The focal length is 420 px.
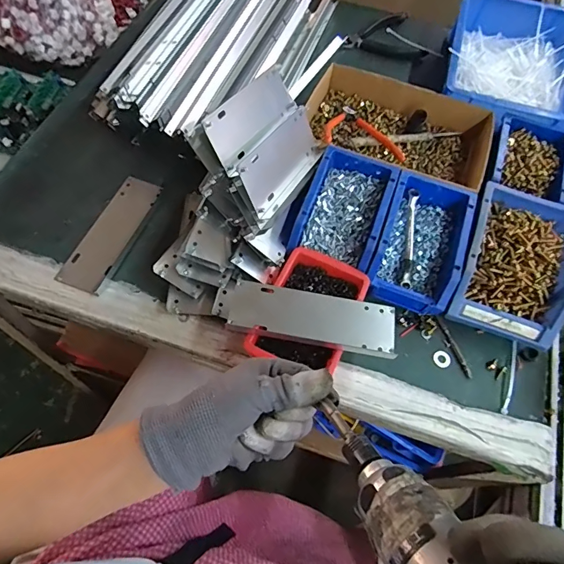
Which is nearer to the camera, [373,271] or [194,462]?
[194,462]

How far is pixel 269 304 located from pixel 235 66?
398 millimetres

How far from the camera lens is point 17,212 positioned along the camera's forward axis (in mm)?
554

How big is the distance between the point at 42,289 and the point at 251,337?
268 mm

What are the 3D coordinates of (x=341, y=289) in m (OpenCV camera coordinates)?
(0.071, 0.009, 0.501)

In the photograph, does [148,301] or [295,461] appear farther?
[295,461]

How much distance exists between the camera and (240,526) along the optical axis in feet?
2.15

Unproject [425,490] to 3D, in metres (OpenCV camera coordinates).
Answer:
(0.073, 0.106, 0.213)

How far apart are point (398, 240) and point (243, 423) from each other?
13.18 inches

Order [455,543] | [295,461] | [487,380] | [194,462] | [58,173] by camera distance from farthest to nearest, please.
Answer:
[295,461] → [58,173] → [487,380] → [194,462] → [455,543]

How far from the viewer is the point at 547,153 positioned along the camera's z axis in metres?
0.60

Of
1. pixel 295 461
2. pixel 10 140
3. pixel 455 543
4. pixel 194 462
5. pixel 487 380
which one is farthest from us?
pixel 295 461

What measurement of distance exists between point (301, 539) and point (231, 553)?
0.760ft

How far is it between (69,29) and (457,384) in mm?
855

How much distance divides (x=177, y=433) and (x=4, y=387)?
46.48 inches

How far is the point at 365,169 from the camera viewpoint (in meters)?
0.57

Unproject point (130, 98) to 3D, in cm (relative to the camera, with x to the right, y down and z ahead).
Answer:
(-19.5, -23.6, 54.0)

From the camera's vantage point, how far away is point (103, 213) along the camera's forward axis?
1.851 ft

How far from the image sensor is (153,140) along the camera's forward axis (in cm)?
60.4

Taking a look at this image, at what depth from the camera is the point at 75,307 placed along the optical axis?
49.9cm

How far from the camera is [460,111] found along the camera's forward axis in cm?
63.5

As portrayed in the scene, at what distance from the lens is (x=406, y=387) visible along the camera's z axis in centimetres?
49.0

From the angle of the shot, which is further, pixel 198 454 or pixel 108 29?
pixel 108 29
